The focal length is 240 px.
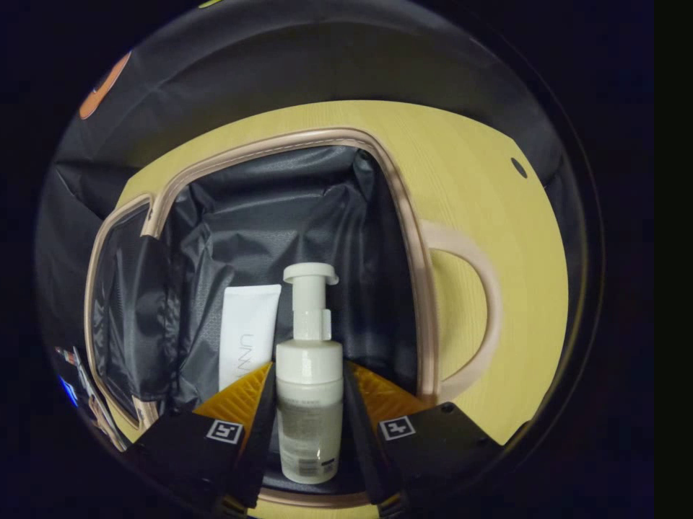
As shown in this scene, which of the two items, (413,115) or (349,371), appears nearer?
(349,371)

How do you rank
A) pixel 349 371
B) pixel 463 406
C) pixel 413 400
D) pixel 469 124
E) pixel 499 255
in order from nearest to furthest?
1. pixel 413 400
2. pixel 349 371
3. pixel 463 406
4. pixel 499 255
5. pixel 469 124

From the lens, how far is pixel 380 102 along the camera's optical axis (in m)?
0.331

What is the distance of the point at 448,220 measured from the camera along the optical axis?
0.804ft

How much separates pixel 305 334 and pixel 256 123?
1.420 ft

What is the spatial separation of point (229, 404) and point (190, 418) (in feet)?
0.091

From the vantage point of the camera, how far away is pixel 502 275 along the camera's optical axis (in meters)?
0.216

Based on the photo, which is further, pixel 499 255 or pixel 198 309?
pixel 499 255

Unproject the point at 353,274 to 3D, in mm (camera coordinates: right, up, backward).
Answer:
(6, -15, -199)

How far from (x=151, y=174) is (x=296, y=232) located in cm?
44.4

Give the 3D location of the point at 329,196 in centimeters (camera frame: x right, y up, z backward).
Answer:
(-1.6, 7.6, -23.2)

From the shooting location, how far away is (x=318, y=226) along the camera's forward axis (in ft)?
0.724

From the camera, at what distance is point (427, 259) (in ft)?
0.426

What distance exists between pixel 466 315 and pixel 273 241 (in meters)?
0.219

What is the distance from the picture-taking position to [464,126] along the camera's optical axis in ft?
0.996

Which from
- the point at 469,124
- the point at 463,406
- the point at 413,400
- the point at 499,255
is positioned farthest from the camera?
the point at 469,124

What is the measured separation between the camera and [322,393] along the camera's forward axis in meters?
0.104

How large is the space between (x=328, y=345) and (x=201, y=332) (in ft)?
0.487

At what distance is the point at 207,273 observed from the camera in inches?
8.07

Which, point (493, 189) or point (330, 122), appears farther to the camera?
point (330, 122)

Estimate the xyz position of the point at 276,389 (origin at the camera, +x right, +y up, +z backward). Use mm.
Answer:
(-39, -88, -110)

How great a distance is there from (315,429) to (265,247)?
18.8cm

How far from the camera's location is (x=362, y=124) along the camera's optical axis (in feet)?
1.009
